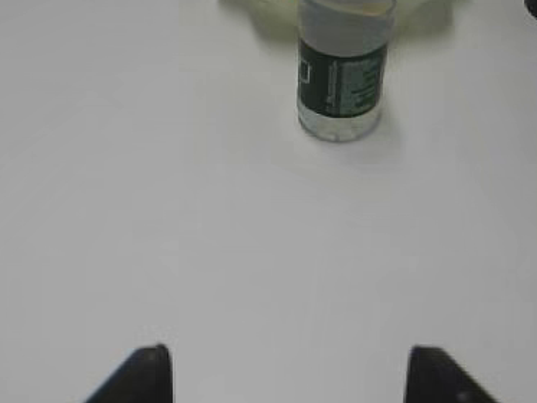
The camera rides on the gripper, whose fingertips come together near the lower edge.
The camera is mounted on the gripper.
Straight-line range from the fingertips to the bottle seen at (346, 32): 0.34 metres.
